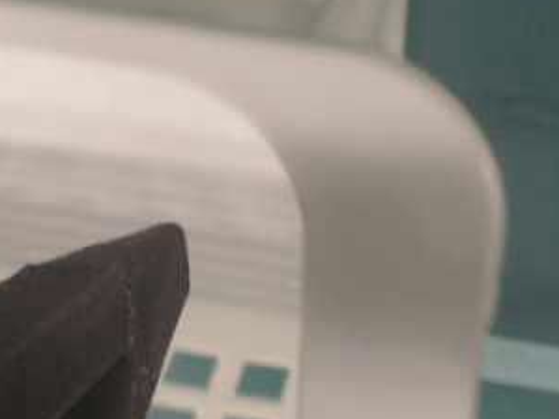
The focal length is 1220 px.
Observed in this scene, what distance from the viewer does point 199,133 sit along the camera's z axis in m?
0.248

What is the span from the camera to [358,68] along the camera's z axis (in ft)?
0.358

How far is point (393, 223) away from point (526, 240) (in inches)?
5.36

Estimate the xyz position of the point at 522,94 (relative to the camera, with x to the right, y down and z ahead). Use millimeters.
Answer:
(47, -22, 231)

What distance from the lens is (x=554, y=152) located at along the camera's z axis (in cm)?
23.6

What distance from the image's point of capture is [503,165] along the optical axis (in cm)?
24.0

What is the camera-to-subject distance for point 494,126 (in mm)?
236

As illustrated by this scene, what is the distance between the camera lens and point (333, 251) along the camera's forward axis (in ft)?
0.398

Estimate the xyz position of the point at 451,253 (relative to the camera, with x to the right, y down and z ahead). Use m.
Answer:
(0.017, 0.004, 0.117)

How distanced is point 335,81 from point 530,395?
0.573ft

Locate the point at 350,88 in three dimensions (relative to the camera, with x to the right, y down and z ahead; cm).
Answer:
(0.6, -1.1, 11.0)

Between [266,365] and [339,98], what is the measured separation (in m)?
0.155

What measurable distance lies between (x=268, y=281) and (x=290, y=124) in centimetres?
15.1

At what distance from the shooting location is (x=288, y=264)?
26.0 cm

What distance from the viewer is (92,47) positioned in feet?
0.380

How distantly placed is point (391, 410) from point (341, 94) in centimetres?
3.8

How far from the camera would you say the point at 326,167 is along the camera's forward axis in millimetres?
116

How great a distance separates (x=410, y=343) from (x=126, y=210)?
14.5cm
